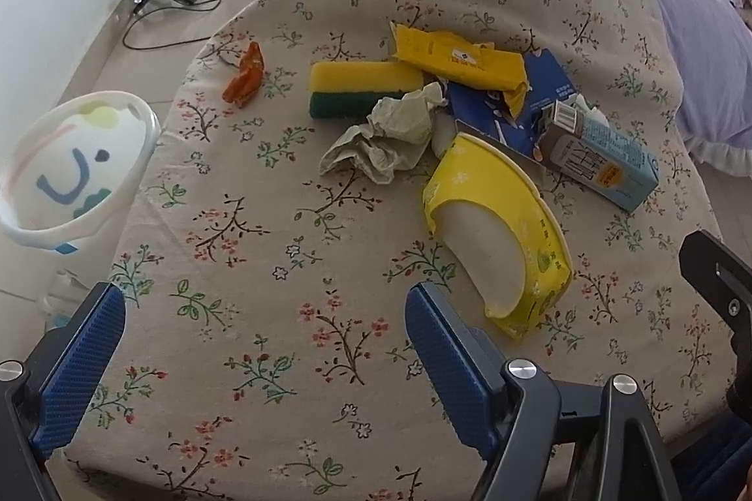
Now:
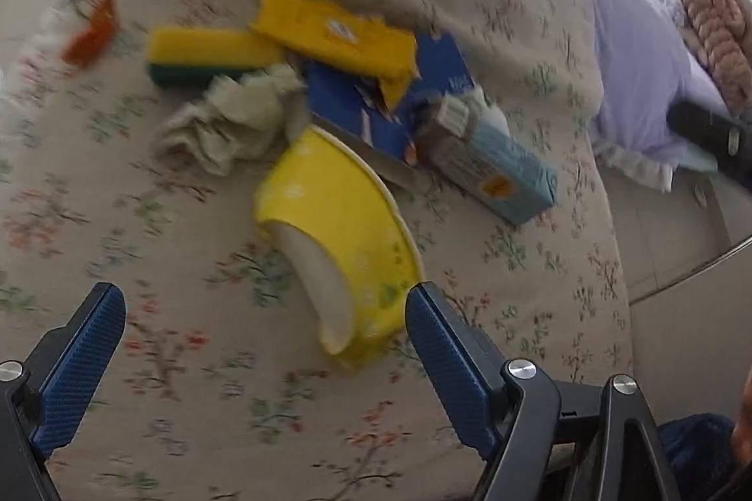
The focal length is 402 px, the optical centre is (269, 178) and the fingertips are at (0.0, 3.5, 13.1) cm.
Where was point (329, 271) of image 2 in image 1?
[500, 235]
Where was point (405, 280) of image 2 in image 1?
[553, 252]
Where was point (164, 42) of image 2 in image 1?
[323, 73]
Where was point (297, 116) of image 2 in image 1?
[442, 131]
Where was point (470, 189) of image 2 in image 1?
[587, 182]
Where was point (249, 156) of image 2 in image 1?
[406, 167]
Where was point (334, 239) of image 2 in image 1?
[502, 208]
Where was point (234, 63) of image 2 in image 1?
[386, 88]
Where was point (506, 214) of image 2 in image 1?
[620, 202]
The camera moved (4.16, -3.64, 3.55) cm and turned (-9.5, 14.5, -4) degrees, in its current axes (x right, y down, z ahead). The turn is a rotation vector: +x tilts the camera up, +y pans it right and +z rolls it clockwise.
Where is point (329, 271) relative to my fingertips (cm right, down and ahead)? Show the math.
Match in image 1: (500, 235)
Lens distortion: too large to triangulate
Estimated depth ~ 17.0 cm
Right of the camera = (x - centre x) * depth / focal length = (329 - 269) * 17.0 / 402 = 2.5 cm
Down from the camera = (y - centre y) * depth / focal length = (271 - 178) * 17.0 / 402 = 3.9 cm
Offset = (right, down, depth) - fingertips = (2.5, 3.9, 17.0) - (0.0, 3.5, 13.1) = (2.5, 0.4, 3.9) cm
Between the fingers? no
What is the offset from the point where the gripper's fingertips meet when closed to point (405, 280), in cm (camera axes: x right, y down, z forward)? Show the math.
Match in image 1: (553, 252)
Lens distortion: too large to triangulate
Estimated depth ~ 20.1 cm
Right of the camera ~ 7.3 cm
Down from the camera ~ 5.5 cm
Offset = (right, down, depth) - fingertips = (7.3, 5.5, 20.1) - (0.0, 3.5, 13.1) = (7.3, 2.0, 7.0) cm
Between the fingers? no
